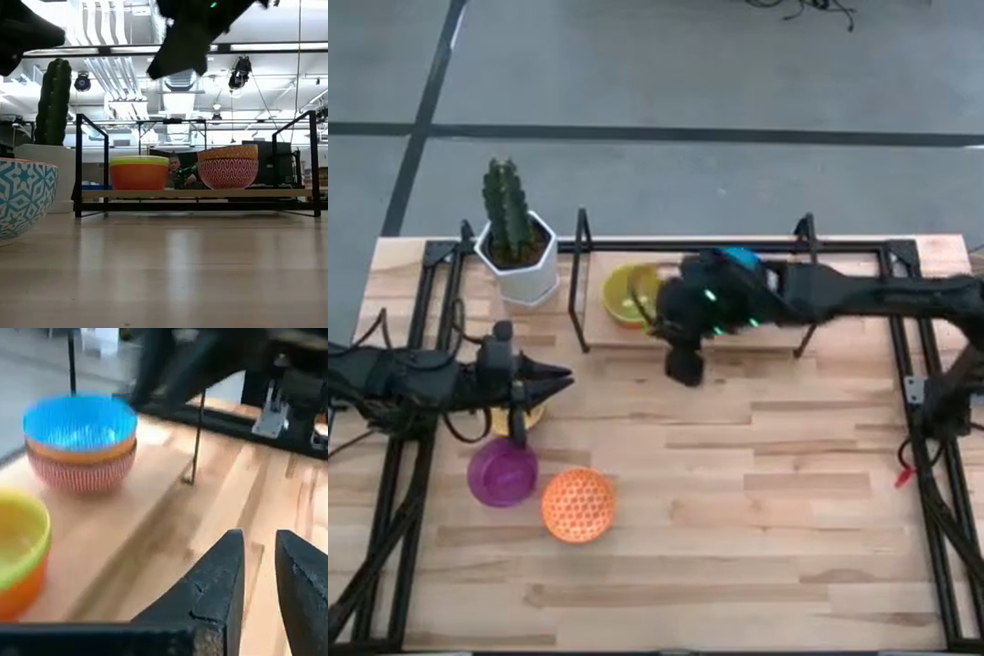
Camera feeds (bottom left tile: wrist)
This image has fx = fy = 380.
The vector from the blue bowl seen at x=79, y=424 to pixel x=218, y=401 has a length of 423 millimetres.
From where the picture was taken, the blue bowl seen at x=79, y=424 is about 461 millimetres away.
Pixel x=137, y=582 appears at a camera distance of 409 millimetres.
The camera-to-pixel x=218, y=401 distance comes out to 805 millimetres.
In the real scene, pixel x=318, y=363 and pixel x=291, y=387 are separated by 433 millimetres, point to point.
